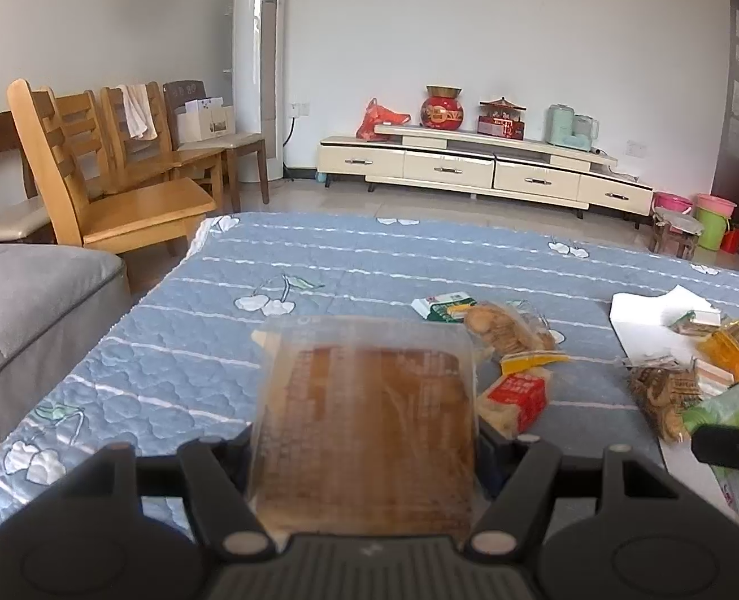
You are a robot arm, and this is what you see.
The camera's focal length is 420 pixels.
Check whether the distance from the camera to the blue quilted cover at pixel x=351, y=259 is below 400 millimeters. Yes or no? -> no
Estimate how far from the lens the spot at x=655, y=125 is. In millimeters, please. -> About 2289 millimeters from the camera.
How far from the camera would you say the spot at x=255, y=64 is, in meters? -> Somewhere near 2.348 meters.
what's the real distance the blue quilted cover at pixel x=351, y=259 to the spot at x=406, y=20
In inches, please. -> 102.2 inches or so.
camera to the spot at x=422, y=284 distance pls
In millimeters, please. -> 472 millimeters or so.
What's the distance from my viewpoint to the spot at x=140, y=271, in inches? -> Estimated at 36.3 inches.
